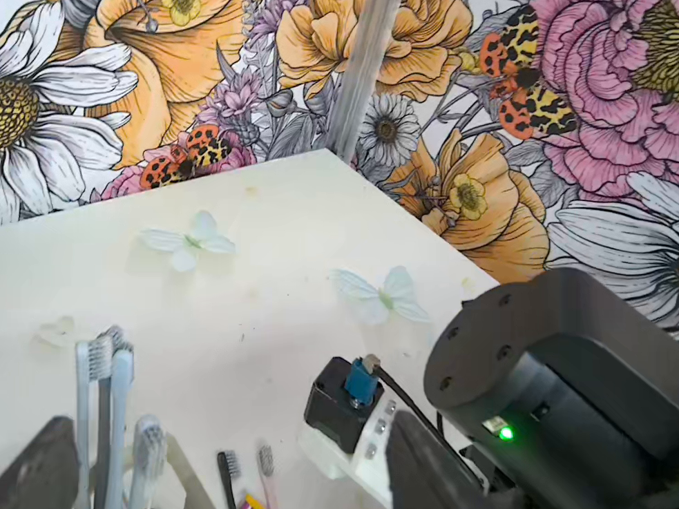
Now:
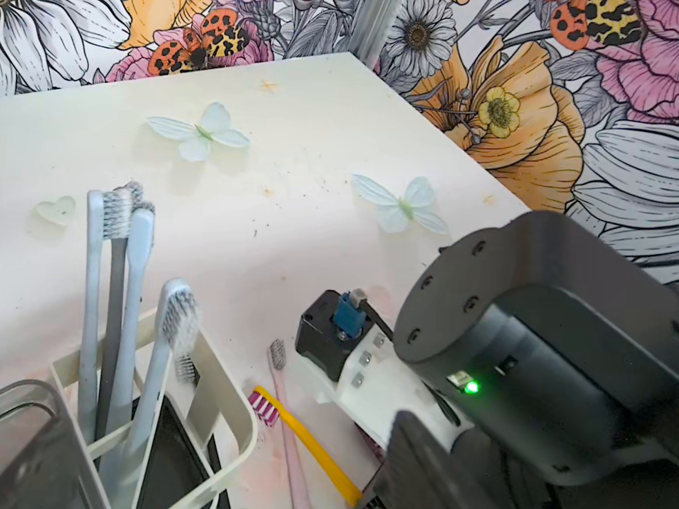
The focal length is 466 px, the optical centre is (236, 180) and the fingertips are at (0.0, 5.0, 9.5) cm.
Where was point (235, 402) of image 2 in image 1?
out of view
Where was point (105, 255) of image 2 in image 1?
[92, 393]
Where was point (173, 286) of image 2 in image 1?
[144, 423]
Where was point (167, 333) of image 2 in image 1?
[141, 464]
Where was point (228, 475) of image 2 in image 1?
out of view
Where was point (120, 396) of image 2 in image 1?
out of view
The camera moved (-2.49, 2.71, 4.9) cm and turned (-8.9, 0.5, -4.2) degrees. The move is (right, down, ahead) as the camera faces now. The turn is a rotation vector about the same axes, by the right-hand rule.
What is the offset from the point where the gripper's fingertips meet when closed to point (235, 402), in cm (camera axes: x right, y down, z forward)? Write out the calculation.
Same point in image 1: out of view, so can't triangulate
Depth by eye ≈ 22.3 cm
Right of the camera ≈ 0.0 cm
Down from the camera ≈ 10.0 cm
From the fingertips = (right, down, depth) - fingertips = (0.0, 10.0, 22.3) - (0.0, 5.0, 9.5) = (0.0, 5.0, 12.8) cm
Between the fingers? no
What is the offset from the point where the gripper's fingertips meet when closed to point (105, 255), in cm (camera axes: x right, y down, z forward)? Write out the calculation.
Same point in image 1: (92, 393)
Lens distortion: small, but non-square pixels can throw off triangulation
Depth by eye ≈ 20.5 cm
Right of the camera ≈ -5.8 cm
Down from the camera ≈ 3.1 cm
From the fingertips = (right, down, depth) - fingertips = (-5.8, 3.1, 20.5) - (0.0, 5.0, 9.5) = (-5.8, -1.9, 11.0) cm
Between the fingers? no
